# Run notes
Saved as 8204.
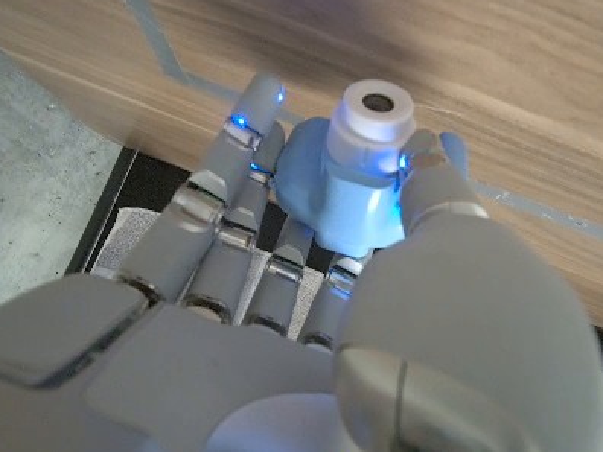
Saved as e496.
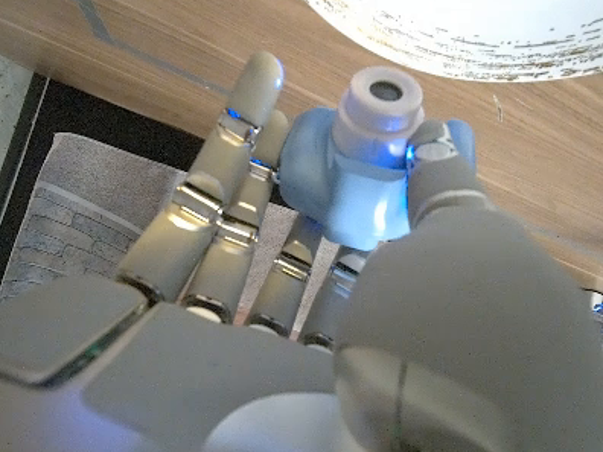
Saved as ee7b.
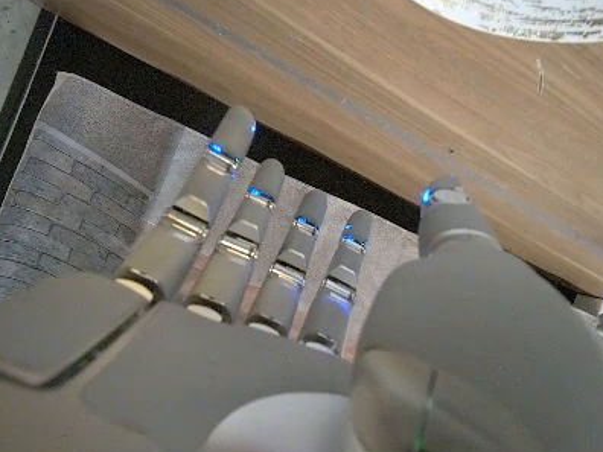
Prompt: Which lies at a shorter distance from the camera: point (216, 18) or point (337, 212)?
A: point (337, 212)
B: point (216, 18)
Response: B: point (216, 18)

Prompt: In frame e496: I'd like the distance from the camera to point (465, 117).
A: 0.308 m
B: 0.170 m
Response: A: 0.308 m

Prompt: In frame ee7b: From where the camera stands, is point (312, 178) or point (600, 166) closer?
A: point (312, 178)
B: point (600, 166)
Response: B: point (600, 166)

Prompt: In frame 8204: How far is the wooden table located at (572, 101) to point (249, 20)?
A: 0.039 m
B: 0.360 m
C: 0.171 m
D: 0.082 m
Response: C: 0.171 m

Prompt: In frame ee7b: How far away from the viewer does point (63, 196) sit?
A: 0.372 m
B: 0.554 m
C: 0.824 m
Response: B: 0.554 m

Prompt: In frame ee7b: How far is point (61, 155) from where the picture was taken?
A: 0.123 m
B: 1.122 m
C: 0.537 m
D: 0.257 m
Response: C: 0.537 m

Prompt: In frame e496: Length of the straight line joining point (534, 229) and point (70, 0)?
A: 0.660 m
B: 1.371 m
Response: A: 0.660 m

